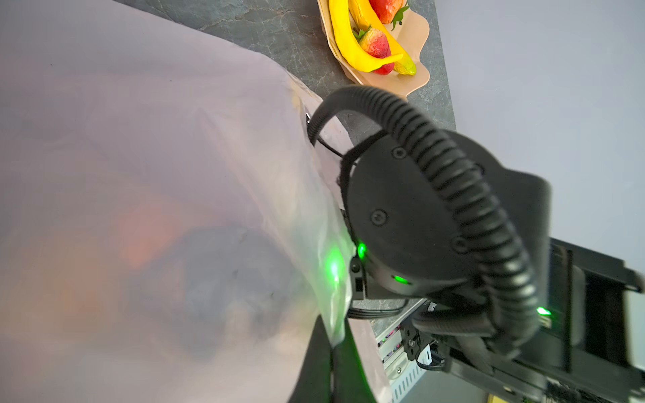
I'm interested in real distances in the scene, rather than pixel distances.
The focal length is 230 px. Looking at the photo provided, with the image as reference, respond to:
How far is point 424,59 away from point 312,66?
348 mm

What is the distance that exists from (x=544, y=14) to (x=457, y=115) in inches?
8.98

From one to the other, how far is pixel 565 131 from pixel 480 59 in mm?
238

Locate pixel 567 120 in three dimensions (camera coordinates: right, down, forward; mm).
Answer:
(514, -156, 477)

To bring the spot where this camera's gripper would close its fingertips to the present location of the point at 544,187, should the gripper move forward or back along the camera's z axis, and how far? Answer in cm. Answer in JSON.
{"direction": "back", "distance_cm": 2.1}

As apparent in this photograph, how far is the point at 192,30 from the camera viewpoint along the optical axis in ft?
0.81

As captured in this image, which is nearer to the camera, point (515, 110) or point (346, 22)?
point (346, 22)

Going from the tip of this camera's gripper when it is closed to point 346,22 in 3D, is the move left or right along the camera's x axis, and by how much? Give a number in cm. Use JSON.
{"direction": "right", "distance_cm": 3.0}

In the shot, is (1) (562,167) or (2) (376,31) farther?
(1) (562,167)

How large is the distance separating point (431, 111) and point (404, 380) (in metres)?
0.54

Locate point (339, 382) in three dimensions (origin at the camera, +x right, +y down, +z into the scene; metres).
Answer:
(0.004, 0.048, 0.062)

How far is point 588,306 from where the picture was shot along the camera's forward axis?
4.11 inches

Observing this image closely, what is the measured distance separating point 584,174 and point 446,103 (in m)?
0.32

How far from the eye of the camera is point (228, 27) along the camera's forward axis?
11.28 inches

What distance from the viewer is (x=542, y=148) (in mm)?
515

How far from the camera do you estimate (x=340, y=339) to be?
0.251 feet

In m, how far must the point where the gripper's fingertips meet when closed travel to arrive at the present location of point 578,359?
0.11

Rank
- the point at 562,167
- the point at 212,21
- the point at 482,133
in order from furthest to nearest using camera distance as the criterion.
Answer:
the point at 482,133 > the point at 562,167 > the point at 212,21

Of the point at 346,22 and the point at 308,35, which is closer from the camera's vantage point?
the point at 346,22

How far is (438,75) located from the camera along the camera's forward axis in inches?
23.00

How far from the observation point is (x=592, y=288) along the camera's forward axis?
0.350ft

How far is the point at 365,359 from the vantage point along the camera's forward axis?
194mm

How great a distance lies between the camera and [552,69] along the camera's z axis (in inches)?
18.67

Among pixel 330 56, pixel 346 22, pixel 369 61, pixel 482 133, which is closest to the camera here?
pixel 346 22

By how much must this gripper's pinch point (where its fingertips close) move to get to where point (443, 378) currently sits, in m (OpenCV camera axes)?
(0.258, 0.315, 0.395)

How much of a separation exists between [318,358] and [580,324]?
4.79 inches

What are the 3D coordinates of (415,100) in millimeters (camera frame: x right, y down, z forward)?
(208, -209, 514)
